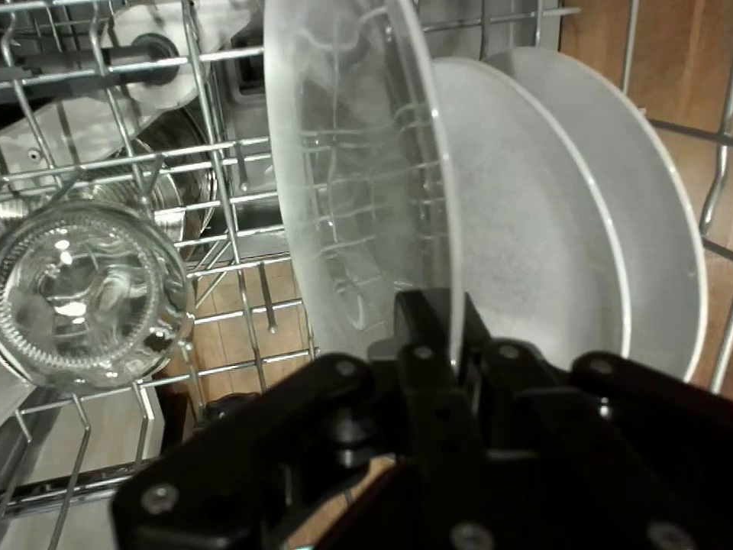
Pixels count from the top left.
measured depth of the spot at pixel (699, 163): 1113 mm
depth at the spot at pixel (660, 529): 72 mm
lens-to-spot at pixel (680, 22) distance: 994 mm
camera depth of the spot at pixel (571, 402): 102 mm
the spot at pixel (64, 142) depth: 336 mm
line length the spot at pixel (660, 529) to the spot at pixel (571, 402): 32 mm
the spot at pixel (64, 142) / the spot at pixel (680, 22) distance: 1040 mm
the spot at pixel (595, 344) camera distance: 235 mm
